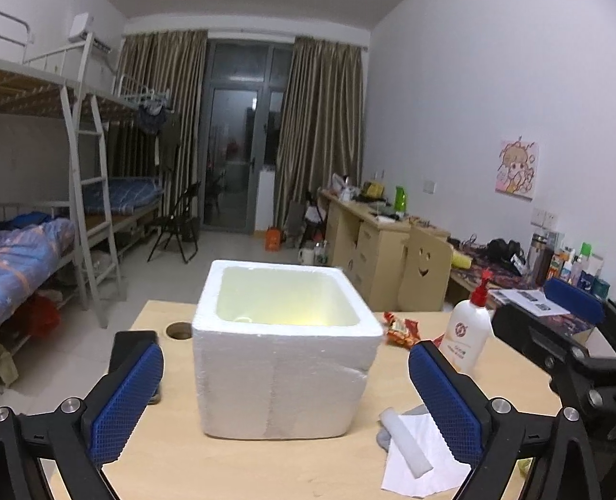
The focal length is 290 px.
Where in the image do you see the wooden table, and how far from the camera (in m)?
[259,487], 0.227 m

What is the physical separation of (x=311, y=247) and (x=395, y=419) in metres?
2.711

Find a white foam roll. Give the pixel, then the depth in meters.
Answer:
[406,442], 0.285 meters

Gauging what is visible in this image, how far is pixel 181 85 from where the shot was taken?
3016 mm

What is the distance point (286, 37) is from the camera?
312.9 centimetres

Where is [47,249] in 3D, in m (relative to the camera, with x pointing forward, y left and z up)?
(0.959, 1.187, 0.010)

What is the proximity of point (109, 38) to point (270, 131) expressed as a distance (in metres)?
2.595

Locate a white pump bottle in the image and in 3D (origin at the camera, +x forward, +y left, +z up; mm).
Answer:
[469, 329], at (385, -246, -118)

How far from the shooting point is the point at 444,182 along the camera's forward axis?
1958mm

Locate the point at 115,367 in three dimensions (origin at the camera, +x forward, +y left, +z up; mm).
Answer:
(332, 274, -169)

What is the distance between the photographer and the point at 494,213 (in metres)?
1.457

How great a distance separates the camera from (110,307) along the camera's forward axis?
167.7 centimetres

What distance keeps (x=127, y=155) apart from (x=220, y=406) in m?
3.870

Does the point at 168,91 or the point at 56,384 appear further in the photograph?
the point at 168,91

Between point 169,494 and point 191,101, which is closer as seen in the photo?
point 169,494

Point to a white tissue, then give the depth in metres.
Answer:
(402, 480), 0.243 metres

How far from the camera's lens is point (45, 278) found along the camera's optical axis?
94.6 cm

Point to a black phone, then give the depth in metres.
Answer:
[125,343], 0.389 metres

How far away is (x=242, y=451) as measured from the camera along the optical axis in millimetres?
270

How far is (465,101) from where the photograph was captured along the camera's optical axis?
164.9 centimetres

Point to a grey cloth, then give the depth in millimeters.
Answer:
(383,437), 306 millimeters

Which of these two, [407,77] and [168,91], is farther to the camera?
[168,91]

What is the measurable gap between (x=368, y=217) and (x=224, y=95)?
2685 mm
